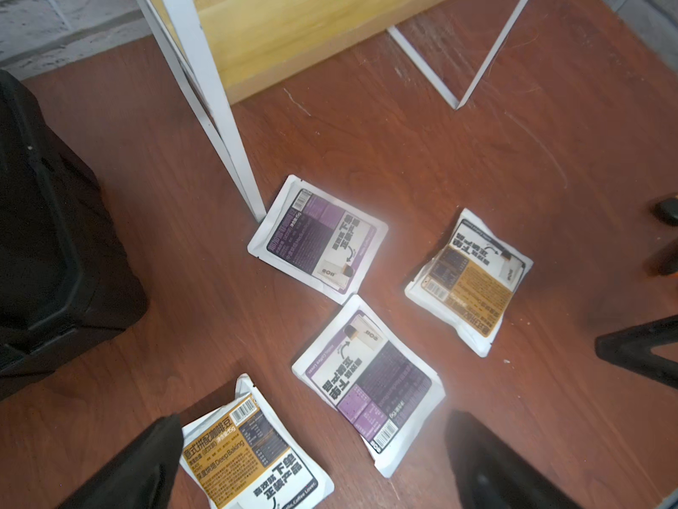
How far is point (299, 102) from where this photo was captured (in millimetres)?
359

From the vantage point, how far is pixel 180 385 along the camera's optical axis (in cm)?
25.7

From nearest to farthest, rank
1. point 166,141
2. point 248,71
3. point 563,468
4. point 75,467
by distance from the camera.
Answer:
point 248,71
point 75,467
point 563,468
point 166,141

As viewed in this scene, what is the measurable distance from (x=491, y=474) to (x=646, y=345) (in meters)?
0.215

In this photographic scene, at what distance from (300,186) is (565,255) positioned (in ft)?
0.998

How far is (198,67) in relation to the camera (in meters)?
0.135

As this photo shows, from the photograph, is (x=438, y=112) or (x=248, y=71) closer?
(x=248, y=71)

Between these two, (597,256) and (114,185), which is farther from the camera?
(597,256)

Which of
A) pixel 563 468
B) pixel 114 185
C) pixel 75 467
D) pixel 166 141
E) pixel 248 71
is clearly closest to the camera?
pixel 248 71

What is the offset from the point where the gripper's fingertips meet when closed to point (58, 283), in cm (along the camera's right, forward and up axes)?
(-16.4, 6.6, 3.6)

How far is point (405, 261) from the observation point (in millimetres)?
316

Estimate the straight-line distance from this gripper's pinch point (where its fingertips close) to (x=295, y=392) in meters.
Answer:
0.190

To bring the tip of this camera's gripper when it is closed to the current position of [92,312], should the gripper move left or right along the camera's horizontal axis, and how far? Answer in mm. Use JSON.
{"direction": "left", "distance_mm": 162}

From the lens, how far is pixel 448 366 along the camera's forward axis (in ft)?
0.952

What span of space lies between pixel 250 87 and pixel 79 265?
0.491ft

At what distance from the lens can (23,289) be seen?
143 mm

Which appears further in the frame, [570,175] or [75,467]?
[570,175]

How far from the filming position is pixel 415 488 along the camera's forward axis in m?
0.257

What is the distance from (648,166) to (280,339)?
1.585 feet

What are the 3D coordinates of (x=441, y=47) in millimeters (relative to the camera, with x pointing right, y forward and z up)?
(138, 407, 263)

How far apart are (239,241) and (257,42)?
17.9 centimetres

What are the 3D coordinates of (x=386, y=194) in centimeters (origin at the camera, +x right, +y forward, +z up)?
(5.3, 33.5, 6.4)

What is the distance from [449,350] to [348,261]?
0.432ft

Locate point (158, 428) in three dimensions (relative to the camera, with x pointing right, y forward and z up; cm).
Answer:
(-4.9, 7.3, -4.4)

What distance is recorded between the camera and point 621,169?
0.378 meters

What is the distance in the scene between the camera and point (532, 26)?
1.430ft

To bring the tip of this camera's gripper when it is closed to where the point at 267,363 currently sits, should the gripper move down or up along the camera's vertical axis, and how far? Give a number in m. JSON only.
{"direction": "down", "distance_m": 0.047}
